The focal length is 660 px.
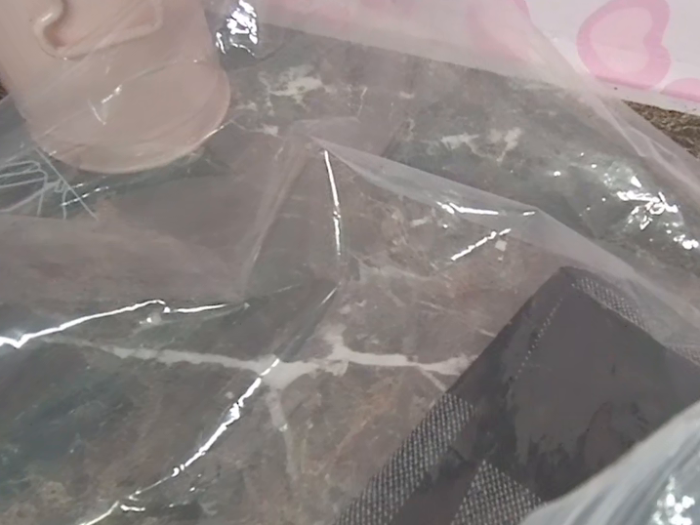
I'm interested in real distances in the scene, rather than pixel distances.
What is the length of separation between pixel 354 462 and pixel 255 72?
0.686ft

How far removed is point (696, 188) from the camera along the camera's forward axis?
317 mm

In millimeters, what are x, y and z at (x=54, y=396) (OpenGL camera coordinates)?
(-110, -51, -298)

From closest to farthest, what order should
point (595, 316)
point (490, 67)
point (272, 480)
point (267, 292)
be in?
point (272, 480)
point (595, 316)
point (267, 292)
point (490, 67)

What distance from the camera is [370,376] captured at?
0.946ft

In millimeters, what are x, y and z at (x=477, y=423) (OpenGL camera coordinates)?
(54, -64, -271)

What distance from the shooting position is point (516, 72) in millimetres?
378

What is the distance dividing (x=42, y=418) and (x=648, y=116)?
0.32 meters

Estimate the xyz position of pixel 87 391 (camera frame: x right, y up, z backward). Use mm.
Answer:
(-98, -49, -297)

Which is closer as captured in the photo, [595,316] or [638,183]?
[595,316]

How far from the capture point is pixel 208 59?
0.35 m

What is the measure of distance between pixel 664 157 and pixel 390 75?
158 mm

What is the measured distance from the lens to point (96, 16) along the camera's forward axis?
29.3 cm

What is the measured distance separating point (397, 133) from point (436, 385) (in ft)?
0.44

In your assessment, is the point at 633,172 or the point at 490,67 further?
the point at 490,67

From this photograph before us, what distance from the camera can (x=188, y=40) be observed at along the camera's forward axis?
0.33m

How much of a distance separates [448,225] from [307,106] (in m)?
0.10

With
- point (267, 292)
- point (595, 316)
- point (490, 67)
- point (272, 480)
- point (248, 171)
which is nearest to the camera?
point (272, 480)

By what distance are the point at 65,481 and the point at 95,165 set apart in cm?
13.7

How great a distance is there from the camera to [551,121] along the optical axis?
35.4 cm

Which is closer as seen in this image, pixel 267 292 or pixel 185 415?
pixel 185 415

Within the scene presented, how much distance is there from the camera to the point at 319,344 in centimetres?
29.9

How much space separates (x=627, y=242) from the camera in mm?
314
